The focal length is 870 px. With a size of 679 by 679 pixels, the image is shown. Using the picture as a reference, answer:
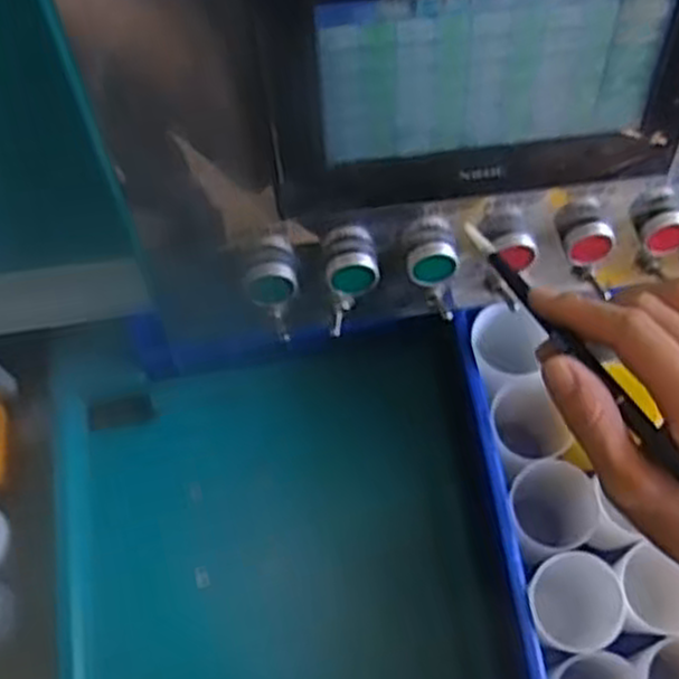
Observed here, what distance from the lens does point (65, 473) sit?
2.338ft

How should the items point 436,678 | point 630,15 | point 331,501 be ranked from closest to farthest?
point 630,15, point 436,678, point 331,501

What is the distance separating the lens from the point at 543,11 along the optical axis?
359mm

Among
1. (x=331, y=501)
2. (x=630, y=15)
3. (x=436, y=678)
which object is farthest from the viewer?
(x=331, y=501)

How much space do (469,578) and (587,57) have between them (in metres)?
0.419

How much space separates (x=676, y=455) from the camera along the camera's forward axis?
12.83 inches

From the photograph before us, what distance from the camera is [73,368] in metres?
0.728

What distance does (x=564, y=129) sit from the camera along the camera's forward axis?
414mm

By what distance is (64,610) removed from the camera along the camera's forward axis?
673 mm

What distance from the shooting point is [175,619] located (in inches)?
26.90

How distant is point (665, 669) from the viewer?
0.667 meters

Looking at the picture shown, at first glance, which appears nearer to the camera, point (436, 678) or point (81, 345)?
point (436, 678)

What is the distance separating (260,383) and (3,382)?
0.678 feet

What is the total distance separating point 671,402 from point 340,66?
19.3cm

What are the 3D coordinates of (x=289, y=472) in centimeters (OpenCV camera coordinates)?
(-4.1, 11.0, 72.6)

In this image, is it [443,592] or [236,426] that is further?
[236,426]

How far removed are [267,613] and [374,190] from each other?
0.389 metres

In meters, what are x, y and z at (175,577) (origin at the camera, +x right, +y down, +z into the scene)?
(-0.128, 0.188, 0.698)

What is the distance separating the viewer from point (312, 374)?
2.453ft

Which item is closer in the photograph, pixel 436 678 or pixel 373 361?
pixel 436 678

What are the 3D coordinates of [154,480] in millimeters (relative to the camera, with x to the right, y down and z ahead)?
(-149, 115, 724)

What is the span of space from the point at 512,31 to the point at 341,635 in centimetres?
47.9

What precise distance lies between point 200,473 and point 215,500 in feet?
0.085
